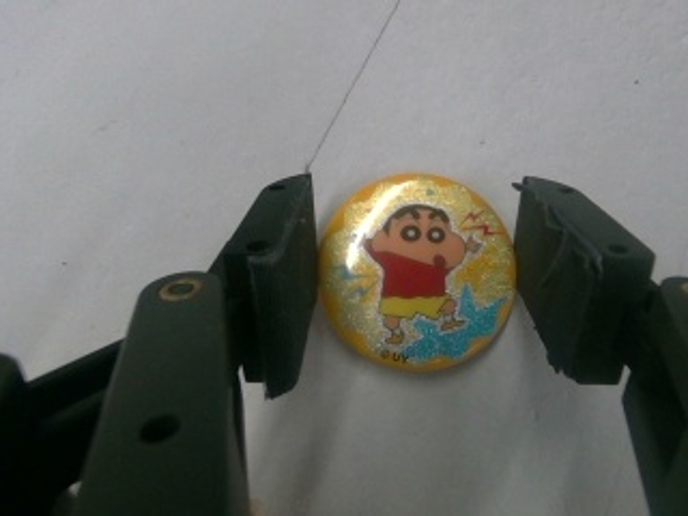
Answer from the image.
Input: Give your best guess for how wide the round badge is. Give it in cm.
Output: The round badge: about 3.9 centimetres.
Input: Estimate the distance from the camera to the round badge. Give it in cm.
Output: The round badge sits about 9.3 centimetres away.
